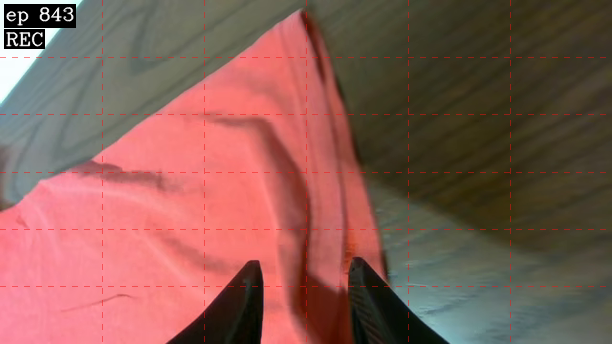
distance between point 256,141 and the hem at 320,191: 4.8 centimetres
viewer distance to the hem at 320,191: 15.7 centimetres
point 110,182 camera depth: 24.6 centimetres
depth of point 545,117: 11.4 centimetres
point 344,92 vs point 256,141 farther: point 256,141
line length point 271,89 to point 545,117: 12.5 centimetres
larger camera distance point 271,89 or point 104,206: point 104,206
